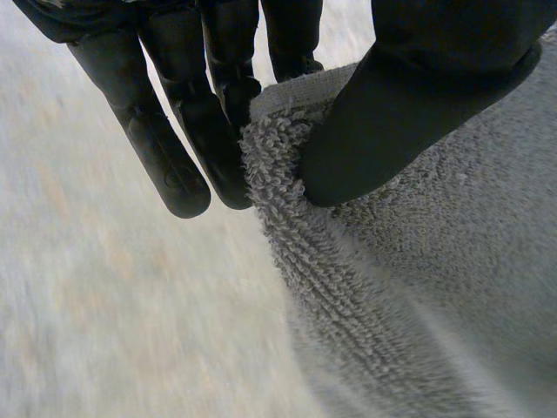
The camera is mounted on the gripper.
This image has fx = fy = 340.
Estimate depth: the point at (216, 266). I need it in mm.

~585 millimetres

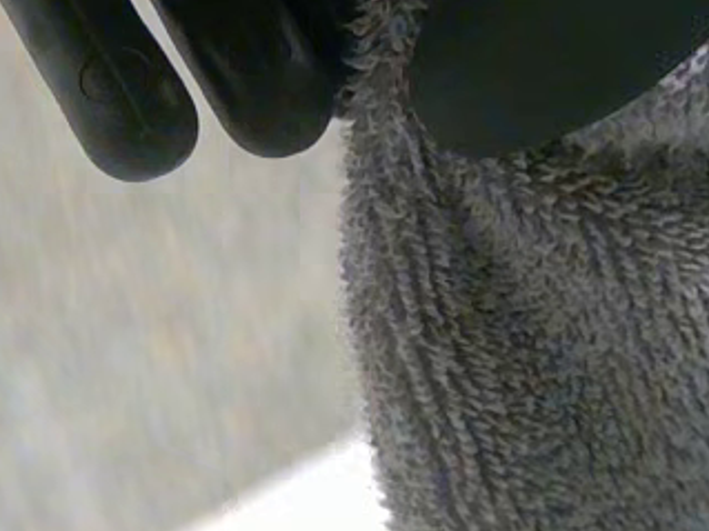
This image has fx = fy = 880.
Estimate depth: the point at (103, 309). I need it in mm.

~710 millimetres

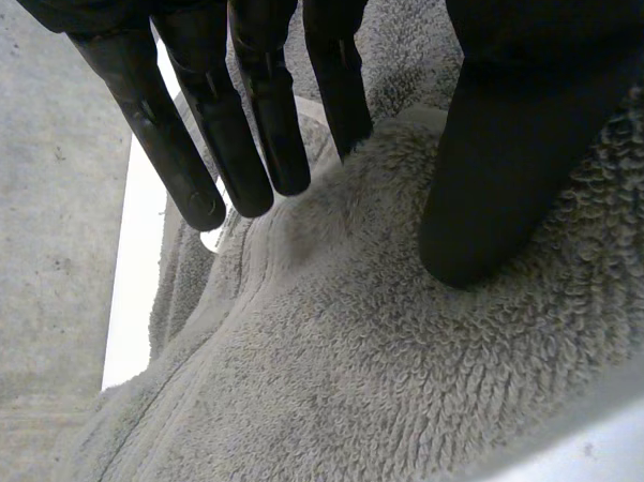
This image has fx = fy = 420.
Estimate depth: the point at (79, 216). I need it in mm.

~670 millimetres

